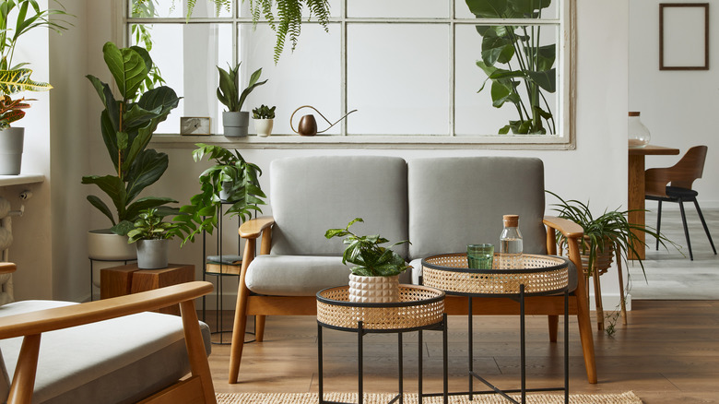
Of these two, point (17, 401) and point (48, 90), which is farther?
point (48, 90)

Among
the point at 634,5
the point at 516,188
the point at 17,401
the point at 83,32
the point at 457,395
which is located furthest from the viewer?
the point at 634,5

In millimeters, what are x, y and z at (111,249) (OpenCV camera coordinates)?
(-1229, 235, 3629)

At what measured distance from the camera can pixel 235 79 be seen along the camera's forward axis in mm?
3977

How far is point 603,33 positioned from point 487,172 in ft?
4.39

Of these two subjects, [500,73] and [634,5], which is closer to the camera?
[500,73]

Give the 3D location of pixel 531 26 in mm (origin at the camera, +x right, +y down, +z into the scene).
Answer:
(963, -984, 4109)

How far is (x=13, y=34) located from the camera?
350 centimetres

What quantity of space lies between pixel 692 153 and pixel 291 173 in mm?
4484

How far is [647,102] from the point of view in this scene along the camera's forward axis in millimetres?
9414

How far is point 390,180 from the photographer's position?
10.7 ft

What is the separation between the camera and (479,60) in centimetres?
410

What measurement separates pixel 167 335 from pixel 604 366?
76.3 inches

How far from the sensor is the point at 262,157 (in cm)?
407

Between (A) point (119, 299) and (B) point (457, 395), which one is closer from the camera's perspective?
(A) point (119, 299)

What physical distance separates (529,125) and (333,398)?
2.20 metres

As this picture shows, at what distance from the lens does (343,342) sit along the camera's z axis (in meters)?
3.33

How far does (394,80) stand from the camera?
13.5 ft

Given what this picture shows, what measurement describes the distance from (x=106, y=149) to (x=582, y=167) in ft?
8.64

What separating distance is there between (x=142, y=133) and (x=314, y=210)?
1.02m

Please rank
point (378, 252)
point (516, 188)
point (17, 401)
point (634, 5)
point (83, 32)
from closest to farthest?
point (17, 401), point (378, 252), point (516, 188), point (83, 32), point (634, 5)

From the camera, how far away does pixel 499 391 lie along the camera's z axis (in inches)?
94.4

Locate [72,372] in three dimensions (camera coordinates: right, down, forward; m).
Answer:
(-0.58, 0.34, 1.48)
